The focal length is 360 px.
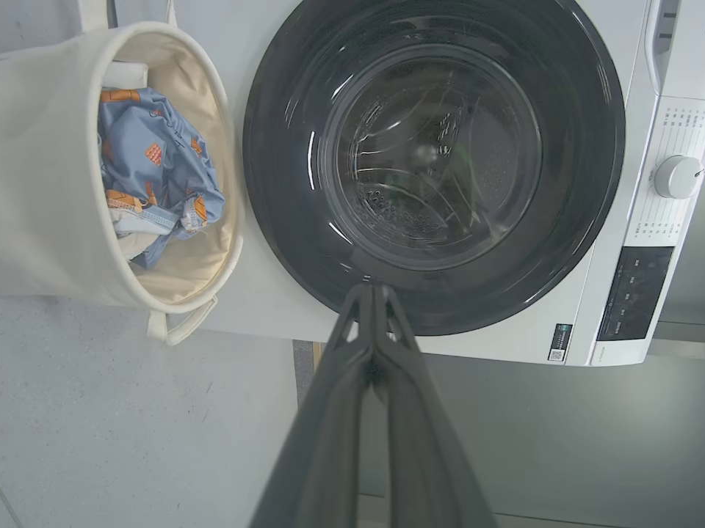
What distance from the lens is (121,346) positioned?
2.100ft

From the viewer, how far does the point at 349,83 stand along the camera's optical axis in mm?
480

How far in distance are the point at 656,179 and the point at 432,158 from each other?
0.279 metres

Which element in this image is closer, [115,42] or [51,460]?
[115,42]

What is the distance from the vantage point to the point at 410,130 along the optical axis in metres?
0.493

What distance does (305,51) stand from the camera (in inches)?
17.61

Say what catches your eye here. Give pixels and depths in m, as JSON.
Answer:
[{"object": "dark control panel", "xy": [630, 293], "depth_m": 0.465}, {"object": "white round dial", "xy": [676, 177], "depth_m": 0.388}]

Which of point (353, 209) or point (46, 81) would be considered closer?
point (46, 81)

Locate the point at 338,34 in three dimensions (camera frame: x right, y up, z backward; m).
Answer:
(-0.018, 0.288, -0.444)

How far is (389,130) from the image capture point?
1.637 feet

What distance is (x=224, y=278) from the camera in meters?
0.462

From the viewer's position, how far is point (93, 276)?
1.172 ft

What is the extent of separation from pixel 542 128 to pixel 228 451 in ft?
3.625

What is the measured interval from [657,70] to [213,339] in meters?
0.978

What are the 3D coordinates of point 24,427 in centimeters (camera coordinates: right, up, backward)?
(-42.2, -21.1, -48.3)

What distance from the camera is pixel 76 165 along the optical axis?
0.300 m

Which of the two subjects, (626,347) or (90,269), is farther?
(626,347)

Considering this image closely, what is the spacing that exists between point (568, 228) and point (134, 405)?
77.1 cm
